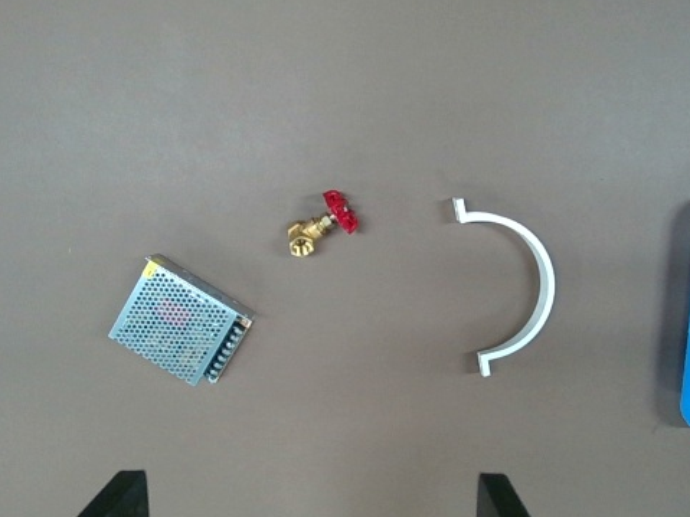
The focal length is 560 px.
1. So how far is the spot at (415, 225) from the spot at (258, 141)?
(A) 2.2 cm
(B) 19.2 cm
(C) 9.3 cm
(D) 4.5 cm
(B)
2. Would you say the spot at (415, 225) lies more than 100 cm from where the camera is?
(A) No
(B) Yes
(A)
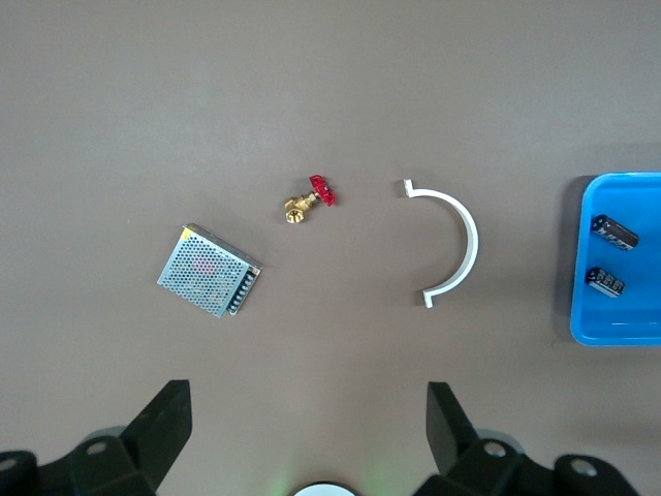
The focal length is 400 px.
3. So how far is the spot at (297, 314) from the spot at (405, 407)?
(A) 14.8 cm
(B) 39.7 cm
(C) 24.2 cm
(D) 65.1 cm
(C)
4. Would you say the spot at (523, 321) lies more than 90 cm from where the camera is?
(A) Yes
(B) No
(B)
